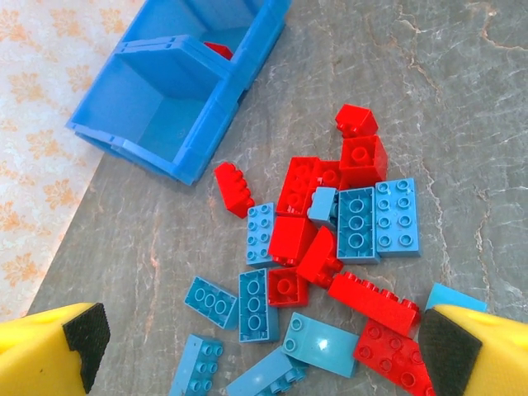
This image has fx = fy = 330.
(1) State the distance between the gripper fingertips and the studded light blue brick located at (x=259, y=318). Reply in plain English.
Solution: Right now, the studded light blue brick located at (x=259, y=318) is 211 mm from the gripper tips.
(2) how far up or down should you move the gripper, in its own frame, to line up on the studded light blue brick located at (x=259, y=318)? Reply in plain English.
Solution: The up/down offset of the studded light blue brick located at (x=259, y=318) from the tool axis, in the end effector's frame, is 152 mm down.
